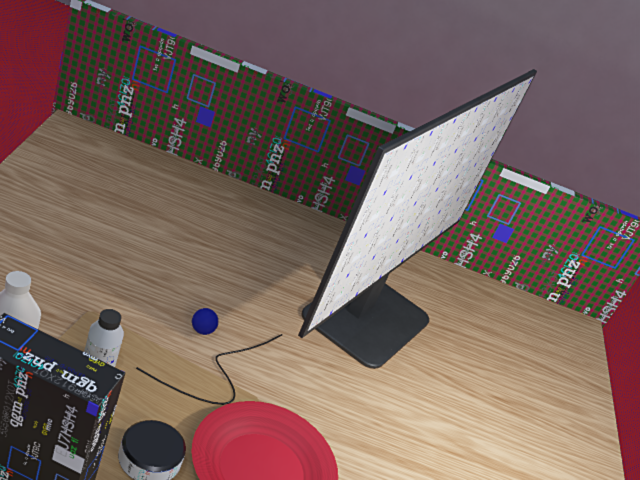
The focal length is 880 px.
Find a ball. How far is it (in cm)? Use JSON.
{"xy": [205, 321], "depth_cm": 137.7}
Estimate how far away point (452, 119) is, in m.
1.278
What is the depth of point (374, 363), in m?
1.468
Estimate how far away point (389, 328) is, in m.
1.556
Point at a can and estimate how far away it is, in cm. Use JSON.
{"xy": [151, 451], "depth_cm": 114.5}
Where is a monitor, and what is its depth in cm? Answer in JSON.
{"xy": [405, 220], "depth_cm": 138.8}
